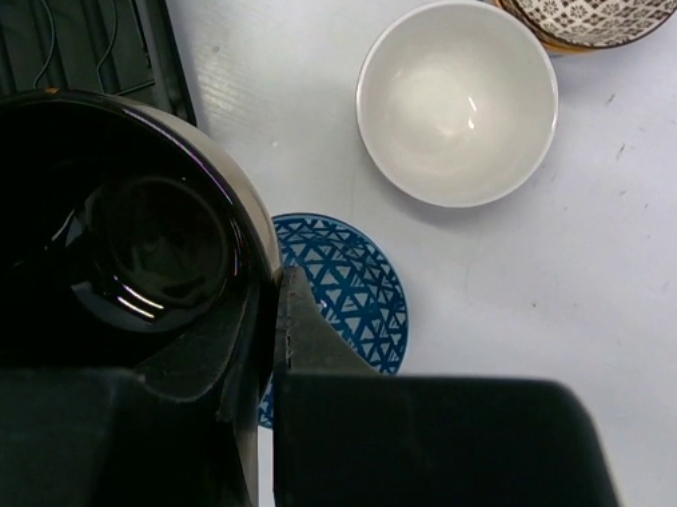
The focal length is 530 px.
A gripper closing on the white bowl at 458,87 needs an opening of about 0.115m.
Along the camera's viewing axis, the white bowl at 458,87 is 0.338m out.
